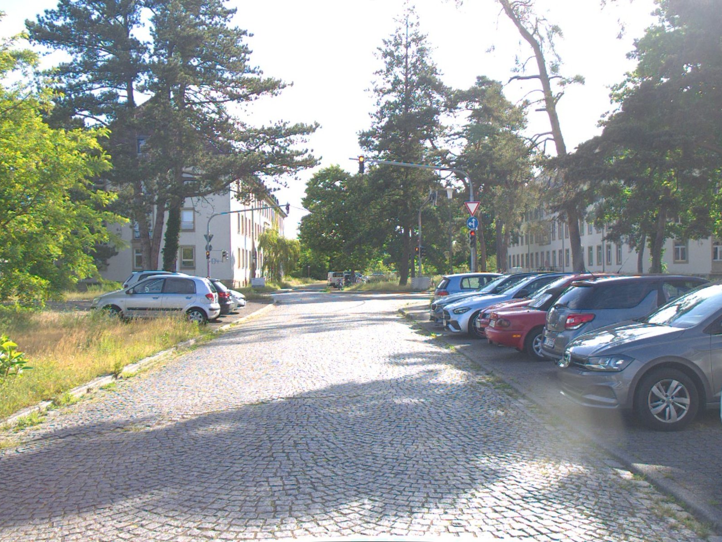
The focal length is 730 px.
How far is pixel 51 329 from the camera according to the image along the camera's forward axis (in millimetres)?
19039

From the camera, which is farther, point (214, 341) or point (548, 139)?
point (548, 139)

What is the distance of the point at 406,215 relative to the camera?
6356 cm

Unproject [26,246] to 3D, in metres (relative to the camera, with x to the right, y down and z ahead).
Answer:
(-8.81, -0.61, 19.31)

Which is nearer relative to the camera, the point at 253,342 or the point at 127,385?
the point at 127,385

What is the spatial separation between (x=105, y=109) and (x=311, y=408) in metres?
36.0

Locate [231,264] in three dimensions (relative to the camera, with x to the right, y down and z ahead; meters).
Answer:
(-12.53, -0.57, 70.70)

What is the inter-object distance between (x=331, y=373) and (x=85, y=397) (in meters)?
3.56

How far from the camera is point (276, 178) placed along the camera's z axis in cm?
4376

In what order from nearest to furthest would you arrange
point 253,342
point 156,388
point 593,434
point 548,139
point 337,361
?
1. point 593,434
2. point 156,388
3. point 337,361
4. point 253,342
5. point 548,139

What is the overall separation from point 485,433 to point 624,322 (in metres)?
2.37

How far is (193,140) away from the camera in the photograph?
143 feet

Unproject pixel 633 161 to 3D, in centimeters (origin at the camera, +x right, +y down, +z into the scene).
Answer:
(864, -332, 2297)

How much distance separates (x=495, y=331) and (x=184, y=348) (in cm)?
721

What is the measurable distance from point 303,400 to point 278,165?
35098 mm

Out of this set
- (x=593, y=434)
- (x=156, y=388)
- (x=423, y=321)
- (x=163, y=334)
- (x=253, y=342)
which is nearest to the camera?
(x=593, y=434)

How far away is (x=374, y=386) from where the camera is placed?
32.7ft

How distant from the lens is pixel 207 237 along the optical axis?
6145cm

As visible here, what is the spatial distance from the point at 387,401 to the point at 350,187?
71694mm

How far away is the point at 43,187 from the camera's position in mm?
19895

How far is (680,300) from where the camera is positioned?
8.50 m

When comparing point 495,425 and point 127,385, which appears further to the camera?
point 127,385

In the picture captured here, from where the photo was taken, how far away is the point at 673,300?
8720mm
